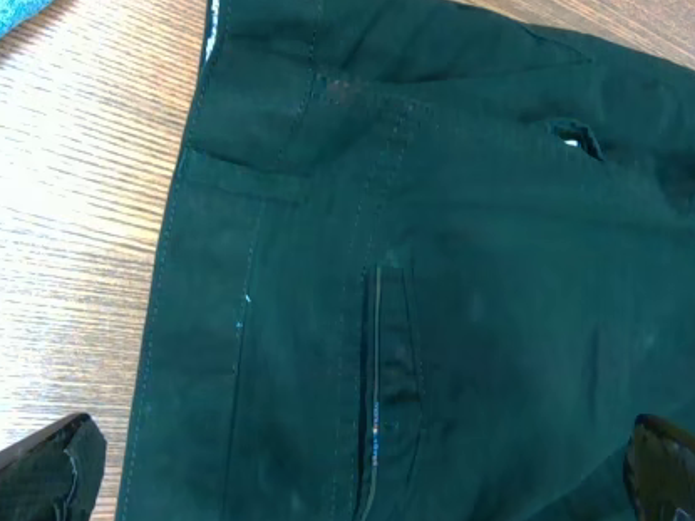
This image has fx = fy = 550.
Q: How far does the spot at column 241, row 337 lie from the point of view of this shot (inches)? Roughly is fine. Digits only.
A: 8
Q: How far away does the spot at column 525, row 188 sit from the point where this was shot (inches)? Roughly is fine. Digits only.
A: 9
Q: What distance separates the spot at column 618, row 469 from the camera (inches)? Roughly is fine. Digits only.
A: 11
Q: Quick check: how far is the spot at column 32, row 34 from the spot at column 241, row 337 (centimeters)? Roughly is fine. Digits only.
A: 13
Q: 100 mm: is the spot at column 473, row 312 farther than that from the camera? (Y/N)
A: Y
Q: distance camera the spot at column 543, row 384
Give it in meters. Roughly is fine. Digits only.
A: 0.26
